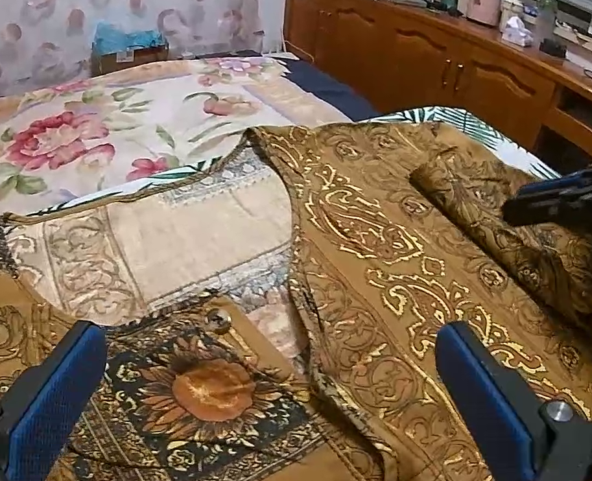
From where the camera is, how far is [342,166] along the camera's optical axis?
297mm

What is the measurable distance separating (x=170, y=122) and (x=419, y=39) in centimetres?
102.4

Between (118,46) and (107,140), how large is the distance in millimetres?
948

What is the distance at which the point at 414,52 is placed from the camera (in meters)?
1.398

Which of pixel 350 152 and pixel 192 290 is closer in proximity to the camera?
pixel 192 290

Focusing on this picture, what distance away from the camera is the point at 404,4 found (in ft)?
4.613

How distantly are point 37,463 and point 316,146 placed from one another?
284 mm

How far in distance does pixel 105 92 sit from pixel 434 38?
1159 mm

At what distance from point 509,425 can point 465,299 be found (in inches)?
6.19

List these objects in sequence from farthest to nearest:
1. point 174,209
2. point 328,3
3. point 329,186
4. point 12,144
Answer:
point 328,3 > point 12,144 > point 329,186 > point 174,209

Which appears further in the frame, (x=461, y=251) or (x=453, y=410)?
(x=461, y=251)

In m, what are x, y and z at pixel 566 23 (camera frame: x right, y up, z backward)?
(1.111, 0.839, -1.164)

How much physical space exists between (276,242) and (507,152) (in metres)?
0.284

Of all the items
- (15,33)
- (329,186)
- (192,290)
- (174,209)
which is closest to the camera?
(192,290)

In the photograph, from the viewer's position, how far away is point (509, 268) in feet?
0.791

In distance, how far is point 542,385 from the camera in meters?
0.178

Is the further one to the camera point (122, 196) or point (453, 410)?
point (122, 196)

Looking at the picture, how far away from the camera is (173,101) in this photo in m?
0.994

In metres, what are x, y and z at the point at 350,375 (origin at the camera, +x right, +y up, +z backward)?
(0.025, -0.061, -0.173)

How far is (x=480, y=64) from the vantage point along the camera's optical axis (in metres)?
1.186

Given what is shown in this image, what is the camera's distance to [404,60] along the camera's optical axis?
57.07 inches

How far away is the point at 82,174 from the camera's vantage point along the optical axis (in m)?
0.719

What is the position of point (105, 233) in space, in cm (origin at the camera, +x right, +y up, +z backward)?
(-10.9, 0.3, -21.2)
